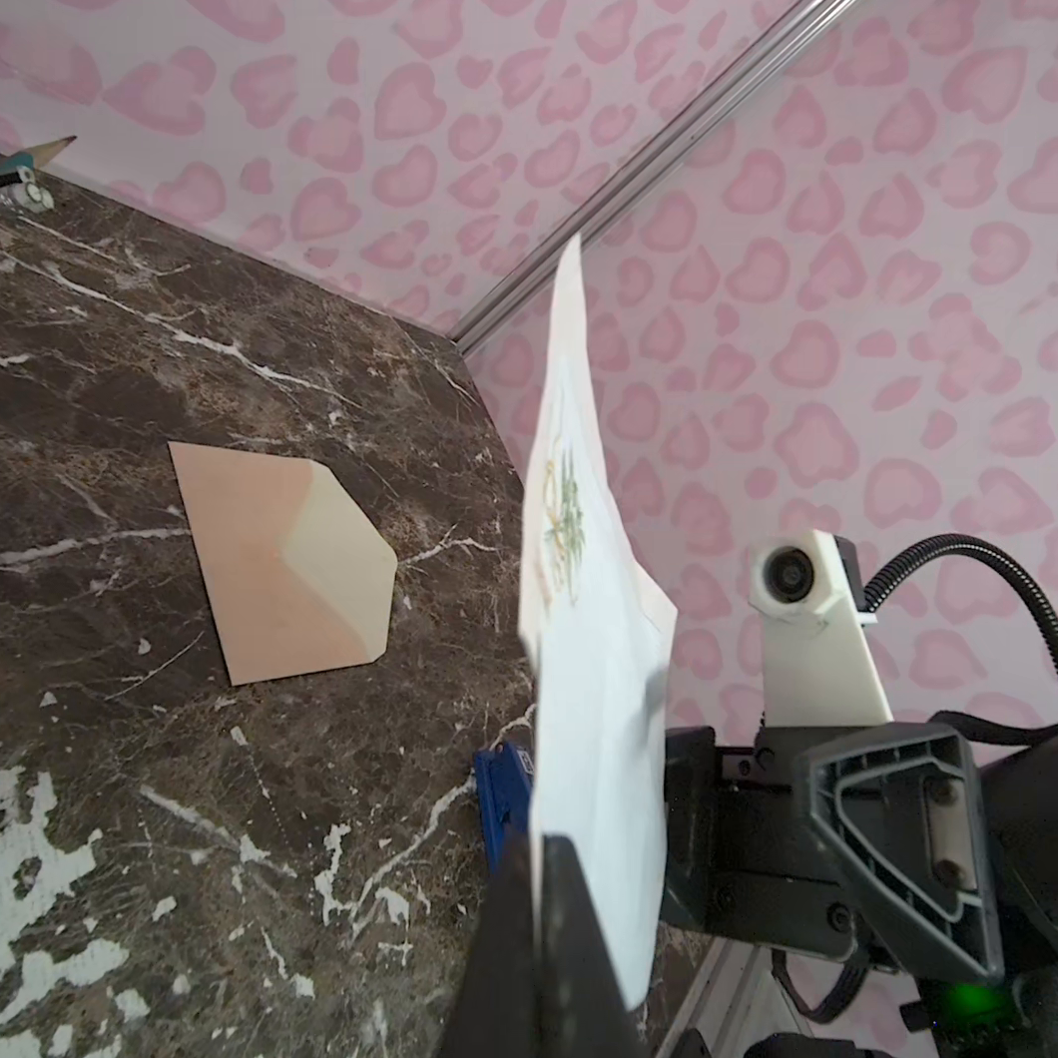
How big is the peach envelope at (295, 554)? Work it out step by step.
Real size ≈ 15.9 cm
Edges: (270, 455), (325, 669)
Apparent size = √((325 − 270)² + (669 − 455)²) = 221 px
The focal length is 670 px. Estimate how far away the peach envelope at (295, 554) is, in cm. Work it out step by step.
Depth = focal length × real size / apparent size = 670 × 15.9 / 221 = 48.2 cm
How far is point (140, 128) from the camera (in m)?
0.53
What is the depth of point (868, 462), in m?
0.71
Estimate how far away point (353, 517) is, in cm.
54.6
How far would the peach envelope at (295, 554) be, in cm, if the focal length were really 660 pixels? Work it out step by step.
Depth = focal length × real size / apparent size = 660 × 15.9 / 221 = 47.5 cm
